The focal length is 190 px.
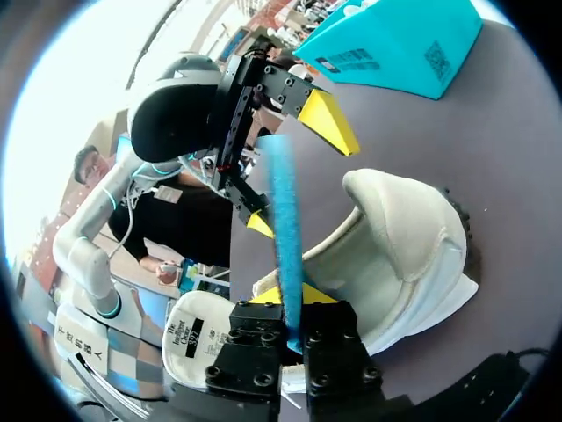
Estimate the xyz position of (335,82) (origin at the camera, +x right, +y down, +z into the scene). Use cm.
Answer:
(11.0, -35.9, 39.3)

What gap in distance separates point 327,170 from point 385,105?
0.499 feet

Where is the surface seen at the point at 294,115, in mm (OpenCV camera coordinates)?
(0, -55, 92)

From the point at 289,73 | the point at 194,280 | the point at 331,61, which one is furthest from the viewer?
the point at 194,280

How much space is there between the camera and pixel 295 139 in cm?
47.9

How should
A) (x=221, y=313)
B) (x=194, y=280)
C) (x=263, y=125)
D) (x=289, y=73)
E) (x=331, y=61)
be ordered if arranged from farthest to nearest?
(x=263, y=125)
(x=194, y=280)
(x=331, y=61)
(x=221, y=313)
(x=289, y=73)

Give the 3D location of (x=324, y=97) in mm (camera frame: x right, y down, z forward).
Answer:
(16, -63, 82)

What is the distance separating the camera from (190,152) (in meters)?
0.142

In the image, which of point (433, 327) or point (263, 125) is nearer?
point (433, 327)

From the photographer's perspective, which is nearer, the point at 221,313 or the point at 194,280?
the point at 221,313

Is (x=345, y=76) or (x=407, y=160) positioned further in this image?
(x=345, y=76)

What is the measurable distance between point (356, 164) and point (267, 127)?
7.208 ft

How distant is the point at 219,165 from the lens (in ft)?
0.545

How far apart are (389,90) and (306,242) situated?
28.8 centimetres

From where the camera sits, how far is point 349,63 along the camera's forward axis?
229 millimetres

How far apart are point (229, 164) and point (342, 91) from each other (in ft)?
1.141

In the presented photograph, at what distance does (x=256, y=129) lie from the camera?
84.65 inches

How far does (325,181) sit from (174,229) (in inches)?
29.53

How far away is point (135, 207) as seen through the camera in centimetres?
65.7

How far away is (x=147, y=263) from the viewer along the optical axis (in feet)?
2.103

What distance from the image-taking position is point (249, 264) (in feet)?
1.473

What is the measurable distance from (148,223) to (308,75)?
160.5 centimetres

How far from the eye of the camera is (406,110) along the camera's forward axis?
0.617 feet
